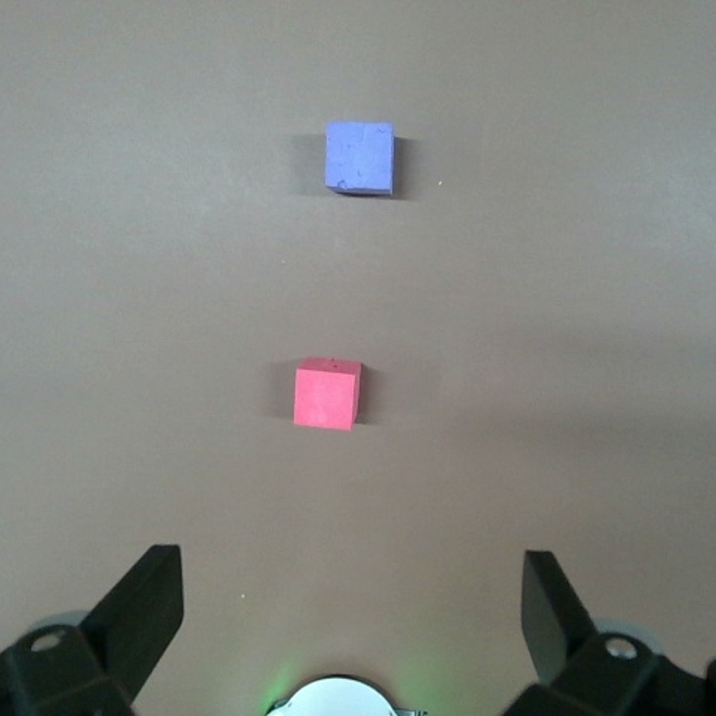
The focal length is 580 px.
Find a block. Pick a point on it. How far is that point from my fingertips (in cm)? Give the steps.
Where the fingertips would meet: pixel (353, 582), depth: about 16.4 cm
Block: pixel (360, 148), depth: about 53.4 cm
Ahead = object depth - fingertip depth = 53.4 - 16.4 = 37.0 cm
Right of the fingertips: about -1.7 cm
Down from the fingertips: about -26.2 cm
Straight-line distance = sqrt(ahead^2 + right^2 + down^2) = sqrt(37.0^2 + (-1.7)^2 + (-26.2)^2) = 45.4 cm
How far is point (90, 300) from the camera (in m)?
0.630
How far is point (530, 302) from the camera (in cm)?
61.3
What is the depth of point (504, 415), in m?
0.638
